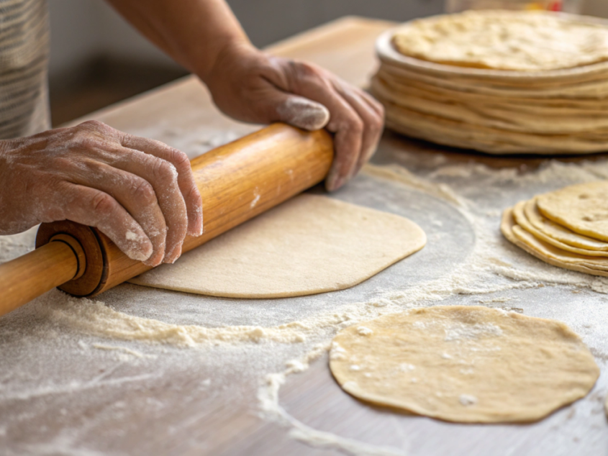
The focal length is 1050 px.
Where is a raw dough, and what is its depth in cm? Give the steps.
Location: (293, 252)
Edges: (129, 280), (421, 230)
Span in the image = √((421 − 129)² + (280 − 230)²) = 296 px
True span ≈ 19.0 cm
Distance from the camera = focal length × true span ÷ span in the image = 1050 × 19.0 ÷ 296 = 67.4 cm
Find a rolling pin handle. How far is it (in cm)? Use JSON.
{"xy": [3, 288], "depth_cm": 55.6}
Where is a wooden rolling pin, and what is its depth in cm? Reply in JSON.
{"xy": [103, 262], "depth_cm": 59.8}
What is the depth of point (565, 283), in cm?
63.7
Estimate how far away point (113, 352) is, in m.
0.569
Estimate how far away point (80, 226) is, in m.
0.596
